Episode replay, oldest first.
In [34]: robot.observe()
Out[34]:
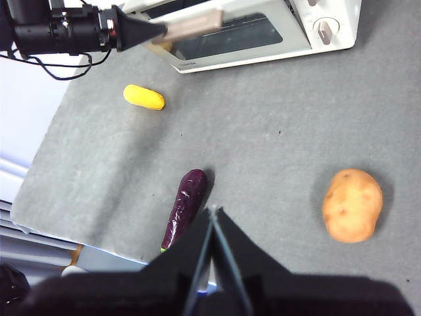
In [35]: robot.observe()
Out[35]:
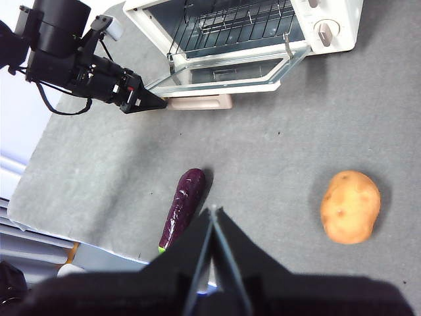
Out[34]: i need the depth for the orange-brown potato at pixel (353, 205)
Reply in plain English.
34.6 centimetres.

